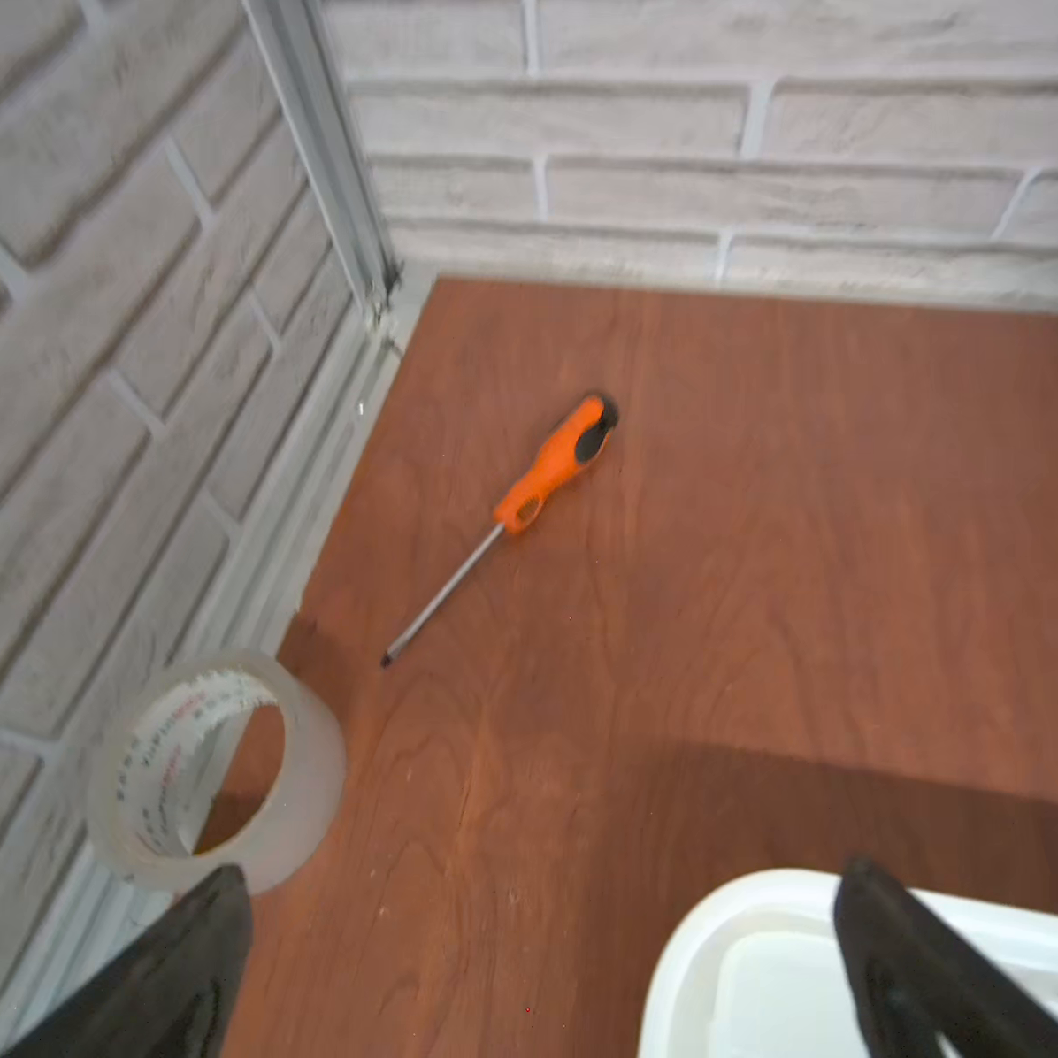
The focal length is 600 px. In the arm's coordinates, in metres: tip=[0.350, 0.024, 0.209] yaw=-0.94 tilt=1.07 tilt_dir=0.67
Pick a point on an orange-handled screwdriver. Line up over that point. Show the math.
Orange-handled screwdriver: pixel (555, 470)
Where the gripper would land: (582, 941)
Offset right in the picture ≈ -0.008 m
Offset up in the picture ≈ 0.225 m
Picture right, in the arm's axes = (cos(yaw), sin(yaw)) = (cos(-0.94), sin(-0.94)) = (0.590, -0.808)
Picture up, in the arm's axes = (-sin(yaw), cos(yaw)) = (0.808, 0.590)
Move = offset right * picture right + offset up * picture up = -0.008 * (0.590, -0.808) + 0.225 * (0.808, 0.590) = (0.177, 0.139) m
Target = tip + move = (0.350, 0.024) + (0.177, 0.139) = (0.527, 0.163) m
Distance to move = sqrt(0.177^2 + 0.139^2) = 0.225 m
Lined up to begin with (within 0.02 m)? 0.225 >= 0.02, so no
